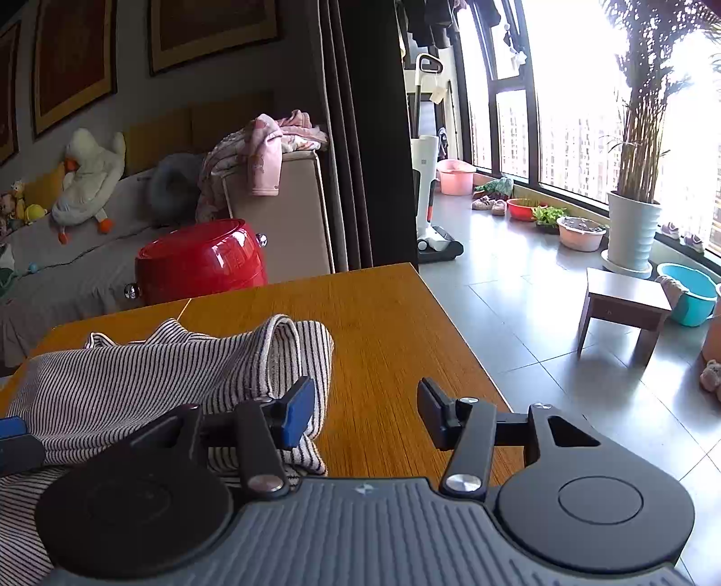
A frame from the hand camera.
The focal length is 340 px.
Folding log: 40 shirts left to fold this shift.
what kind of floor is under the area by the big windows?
It's a pale, glossy tiled floor.

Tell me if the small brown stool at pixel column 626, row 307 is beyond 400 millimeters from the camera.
yes

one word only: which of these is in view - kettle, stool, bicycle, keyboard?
Stool

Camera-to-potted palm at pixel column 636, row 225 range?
about 1173 millimeters

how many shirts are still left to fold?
40 shirts

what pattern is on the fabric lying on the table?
It has thin dark and light stripes.

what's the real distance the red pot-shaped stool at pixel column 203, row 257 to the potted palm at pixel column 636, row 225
about 1718 millimeters

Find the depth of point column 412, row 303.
about 307 millimeters

